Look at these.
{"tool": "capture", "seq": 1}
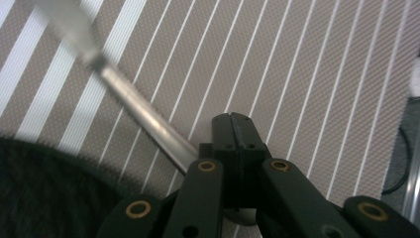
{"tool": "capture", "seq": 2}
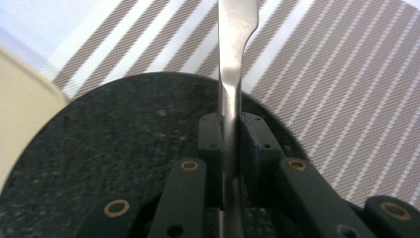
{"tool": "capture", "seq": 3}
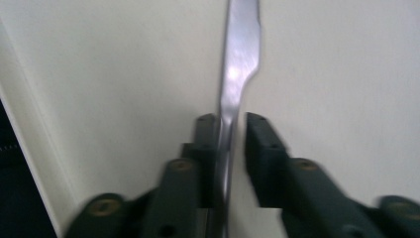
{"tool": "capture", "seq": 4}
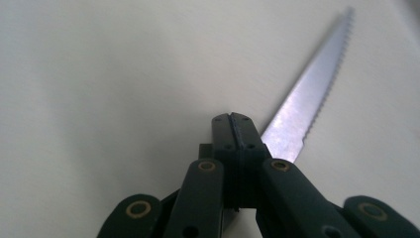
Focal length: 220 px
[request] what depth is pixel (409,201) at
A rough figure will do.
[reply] 4 inches
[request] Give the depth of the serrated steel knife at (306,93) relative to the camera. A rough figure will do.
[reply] 4 inches
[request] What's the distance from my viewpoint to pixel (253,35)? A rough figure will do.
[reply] 5 inches
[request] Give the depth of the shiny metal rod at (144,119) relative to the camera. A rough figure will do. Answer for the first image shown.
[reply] 4 inches
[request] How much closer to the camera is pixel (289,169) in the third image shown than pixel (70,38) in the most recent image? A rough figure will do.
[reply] 2 inches
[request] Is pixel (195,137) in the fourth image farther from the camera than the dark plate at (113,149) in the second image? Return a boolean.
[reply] False
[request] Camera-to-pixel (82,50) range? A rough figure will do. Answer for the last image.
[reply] 5 inches
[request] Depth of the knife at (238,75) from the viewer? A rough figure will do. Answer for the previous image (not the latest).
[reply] 5 inches
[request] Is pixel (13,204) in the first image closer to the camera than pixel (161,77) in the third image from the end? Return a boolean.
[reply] True
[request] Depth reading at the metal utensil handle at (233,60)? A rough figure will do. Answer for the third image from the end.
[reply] 4 inches
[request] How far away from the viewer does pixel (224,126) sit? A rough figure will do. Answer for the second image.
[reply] 4 inches
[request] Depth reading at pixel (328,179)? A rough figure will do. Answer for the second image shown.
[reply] 6 inches
